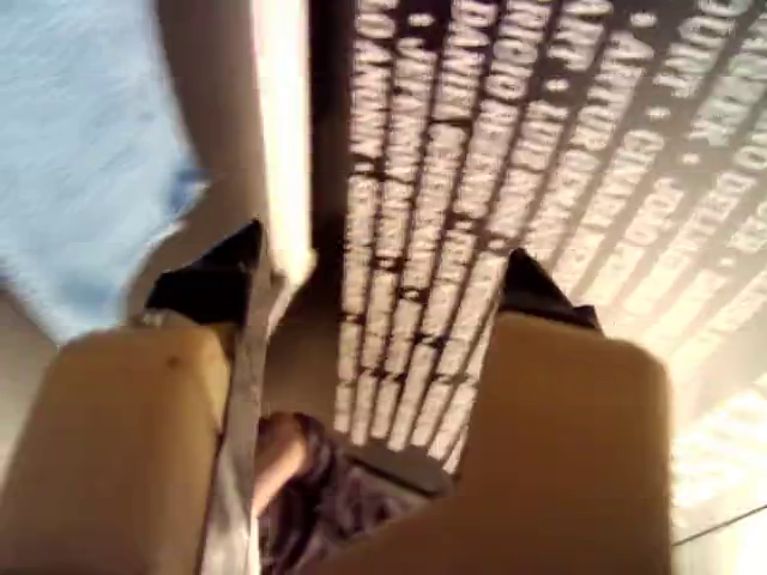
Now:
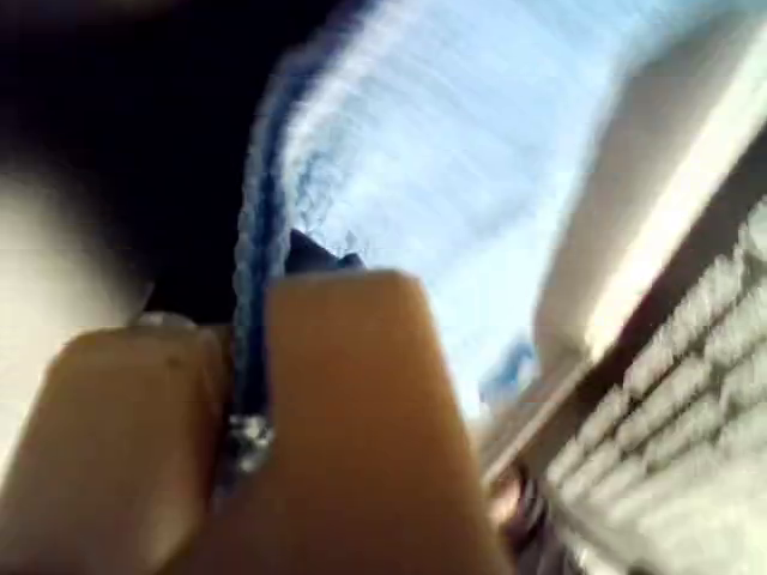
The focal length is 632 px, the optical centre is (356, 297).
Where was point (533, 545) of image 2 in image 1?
[331, 487]
